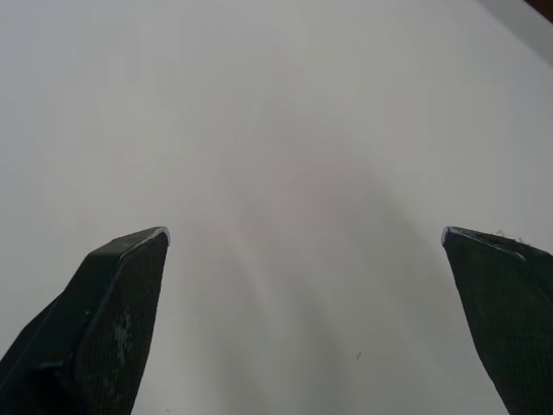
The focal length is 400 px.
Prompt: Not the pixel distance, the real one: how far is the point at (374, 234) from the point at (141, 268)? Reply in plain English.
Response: Measured in 3D, the distance from the point at (374, 234) to the point at (141, 268) is 11.1 cm.

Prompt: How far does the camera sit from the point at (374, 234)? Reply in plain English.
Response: Seen from the camera, the point at (374, 234) lies at a depth of 16.8 cm.

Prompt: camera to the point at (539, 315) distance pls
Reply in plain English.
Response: The distance from the camera to the point at (539, 315) is 6.6 cm.

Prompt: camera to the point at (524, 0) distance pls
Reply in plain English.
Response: The camera sees the point at (524, 0) at a depth of 20.9 cm.

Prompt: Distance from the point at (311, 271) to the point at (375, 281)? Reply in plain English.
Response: The point at (311, 271) lies at a distance from the point at (375, 281) of about 2.6 cm.

